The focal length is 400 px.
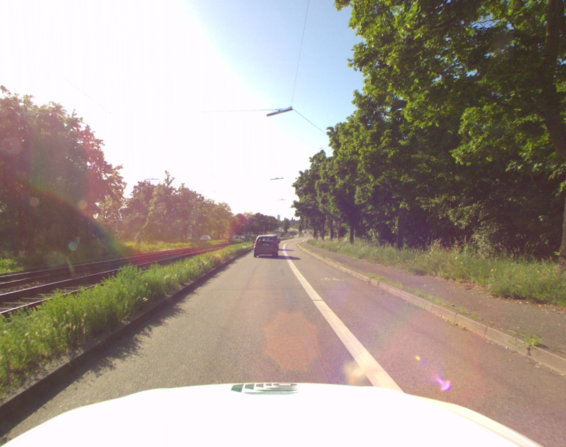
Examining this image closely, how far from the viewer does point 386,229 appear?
129 ft

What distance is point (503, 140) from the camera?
35.5 ft

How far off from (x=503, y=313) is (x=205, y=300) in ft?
19.6

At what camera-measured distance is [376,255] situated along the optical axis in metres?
21.1

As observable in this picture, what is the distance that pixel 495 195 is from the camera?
16.7 m

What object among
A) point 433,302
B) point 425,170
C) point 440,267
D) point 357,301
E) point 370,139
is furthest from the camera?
point 425,170

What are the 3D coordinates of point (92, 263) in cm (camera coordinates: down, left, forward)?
(207, 986, 2014)

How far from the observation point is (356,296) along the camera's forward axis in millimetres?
9905

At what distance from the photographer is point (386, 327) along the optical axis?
21.4 ft

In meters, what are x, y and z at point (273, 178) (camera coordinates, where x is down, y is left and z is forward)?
(-5.14, 1.21, 47.31)

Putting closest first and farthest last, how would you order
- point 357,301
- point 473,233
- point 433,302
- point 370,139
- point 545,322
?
1. point 545,322
2. point 433,302
3. point 357,301
4. point 370,139
5. point 473,233

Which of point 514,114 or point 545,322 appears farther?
point 514,114

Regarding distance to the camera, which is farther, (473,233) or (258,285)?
(473,233)

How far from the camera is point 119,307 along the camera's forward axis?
21.3ft

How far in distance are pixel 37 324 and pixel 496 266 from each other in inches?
436

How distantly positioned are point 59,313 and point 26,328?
0.87 metres

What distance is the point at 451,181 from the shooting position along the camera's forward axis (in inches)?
792

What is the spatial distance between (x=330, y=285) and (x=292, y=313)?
4.65 m

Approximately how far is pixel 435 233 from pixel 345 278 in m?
13.2

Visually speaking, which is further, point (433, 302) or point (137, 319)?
point (433, 302)

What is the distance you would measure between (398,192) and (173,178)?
5001cm

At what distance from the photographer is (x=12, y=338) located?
4273mm

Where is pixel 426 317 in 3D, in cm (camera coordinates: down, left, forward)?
(171, -261, 752)
